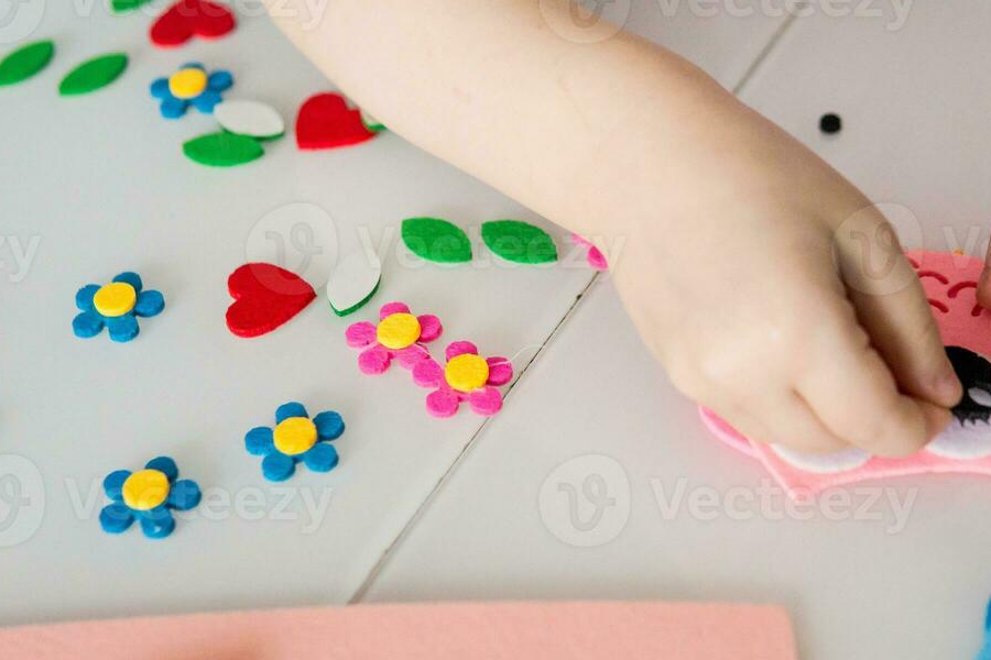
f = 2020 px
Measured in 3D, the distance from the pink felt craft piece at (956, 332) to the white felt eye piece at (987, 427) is 3 cm.
